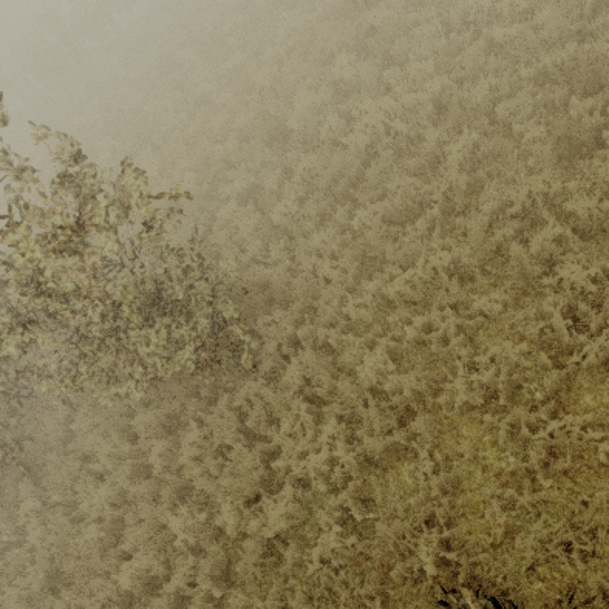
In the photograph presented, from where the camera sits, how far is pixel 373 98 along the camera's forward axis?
972 centimetres

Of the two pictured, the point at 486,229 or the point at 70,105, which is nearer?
the point at 486,229

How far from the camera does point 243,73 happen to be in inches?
486

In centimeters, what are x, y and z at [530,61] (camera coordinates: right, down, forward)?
(351, -366, 788)

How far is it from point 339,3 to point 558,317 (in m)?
9.63

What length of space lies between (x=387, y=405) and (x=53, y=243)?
397 centimetres

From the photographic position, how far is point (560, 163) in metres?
6.82

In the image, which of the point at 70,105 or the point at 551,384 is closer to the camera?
the point at 551,384

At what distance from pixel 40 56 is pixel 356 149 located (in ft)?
57.5

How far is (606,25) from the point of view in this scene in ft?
24.4

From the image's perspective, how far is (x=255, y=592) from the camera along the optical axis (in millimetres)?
5852

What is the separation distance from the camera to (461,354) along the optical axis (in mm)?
5790

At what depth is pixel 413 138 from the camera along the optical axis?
28.0 ft

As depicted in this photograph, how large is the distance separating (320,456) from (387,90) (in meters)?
7.25

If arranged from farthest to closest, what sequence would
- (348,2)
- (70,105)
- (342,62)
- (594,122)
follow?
(70,105) > (348,2) > (342,62) > (594,122)

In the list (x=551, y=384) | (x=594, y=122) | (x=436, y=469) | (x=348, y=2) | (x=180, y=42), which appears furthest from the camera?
(x=180, y=42)

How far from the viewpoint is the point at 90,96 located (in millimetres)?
19443

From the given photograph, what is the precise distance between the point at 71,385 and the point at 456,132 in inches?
258

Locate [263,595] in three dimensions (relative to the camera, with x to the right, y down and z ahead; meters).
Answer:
(-0.51, 3.64, 5.77)

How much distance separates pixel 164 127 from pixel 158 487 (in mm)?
9434

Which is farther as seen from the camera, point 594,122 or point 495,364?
point 594,122

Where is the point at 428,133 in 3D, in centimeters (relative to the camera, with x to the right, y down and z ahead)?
(196, -257, 793)

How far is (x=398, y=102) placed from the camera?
8.66 meters
